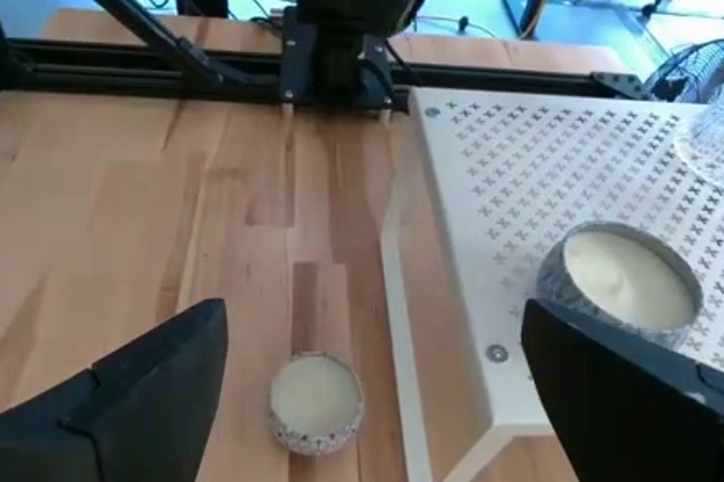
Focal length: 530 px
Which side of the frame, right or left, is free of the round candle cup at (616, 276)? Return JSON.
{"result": "left"}
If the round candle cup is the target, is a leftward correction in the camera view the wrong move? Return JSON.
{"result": "yes"}
